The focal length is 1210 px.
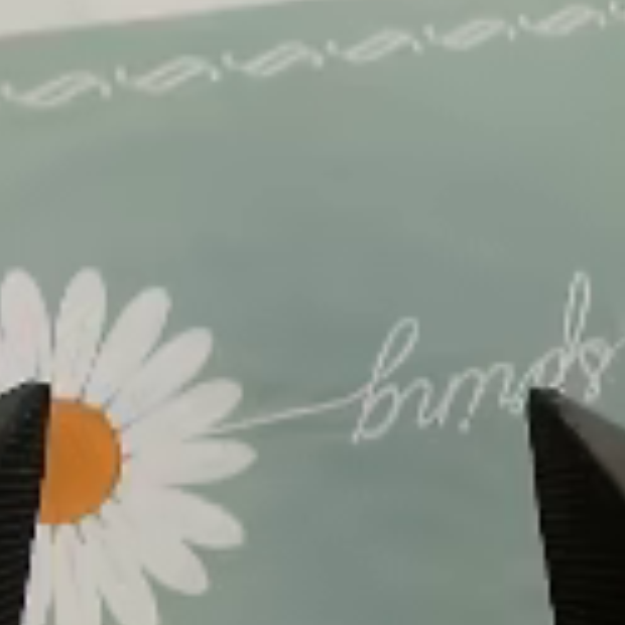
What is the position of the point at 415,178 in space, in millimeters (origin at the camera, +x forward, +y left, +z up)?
(395, -34, 44)

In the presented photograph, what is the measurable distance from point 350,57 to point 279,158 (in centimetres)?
4.1

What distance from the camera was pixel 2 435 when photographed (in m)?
0.106

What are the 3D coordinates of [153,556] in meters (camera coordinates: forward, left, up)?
(0.373, 0.048, -0.074)

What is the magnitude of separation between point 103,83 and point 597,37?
170 mm

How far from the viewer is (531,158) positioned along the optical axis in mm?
406

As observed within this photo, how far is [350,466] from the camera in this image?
39.0 cm

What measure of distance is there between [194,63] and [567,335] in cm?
15.4

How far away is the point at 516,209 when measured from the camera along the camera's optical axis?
40.5cm

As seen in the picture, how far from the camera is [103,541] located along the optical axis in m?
0.368

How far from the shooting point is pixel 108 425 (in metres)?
0.368

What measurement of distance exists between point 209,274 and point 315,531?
3.46 inches

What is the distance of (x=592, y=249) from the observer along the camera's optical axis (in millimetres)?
413

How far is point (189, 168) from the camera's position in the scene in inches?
14.73

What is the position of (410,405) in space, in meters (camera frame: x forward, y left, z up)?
(0.395, -0.032, -0.030)

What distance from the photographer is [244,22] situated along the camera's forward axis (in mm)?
379

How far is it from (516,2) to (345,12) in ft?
0.201

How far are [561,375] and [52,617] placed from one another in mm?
181
